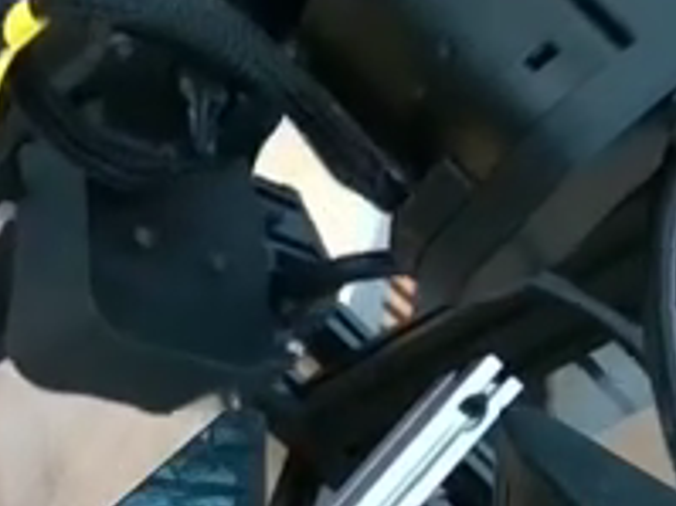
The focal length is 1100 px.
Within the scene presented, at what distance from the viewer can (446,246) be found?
21.1cm

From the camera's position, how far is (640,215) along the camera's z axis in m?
0.369

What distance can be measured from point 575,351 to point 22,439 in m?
0.197

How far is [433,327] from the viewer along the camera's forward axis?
42.3 cm

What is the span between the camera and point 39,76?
9.21 inches

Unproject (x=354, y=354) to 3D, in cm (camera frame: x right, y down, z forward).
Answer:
(0.6, 4.2, 45.4)

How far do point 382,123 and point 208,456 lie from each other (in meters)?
0.132

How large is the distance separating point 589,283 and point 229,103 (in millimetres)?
185

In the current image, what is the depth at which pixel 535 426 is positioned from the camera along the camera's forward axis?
0.099 metres

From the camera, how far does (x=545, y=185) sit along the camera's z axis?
0.644 ft

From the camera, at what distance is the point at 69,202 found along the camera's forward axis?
228 millimetres

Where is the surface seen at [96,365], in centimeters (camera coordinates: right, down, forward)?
(-5.0, 2.3, 22.4)

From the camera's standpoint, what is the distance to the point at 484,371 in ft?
1.349

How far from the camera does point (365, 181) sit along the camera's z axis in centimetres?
22.3

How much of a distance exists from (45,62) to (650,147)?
12.5 centimetres

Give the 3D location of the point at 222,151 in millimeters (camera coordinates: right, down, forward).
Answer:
(-26, -23, 244)
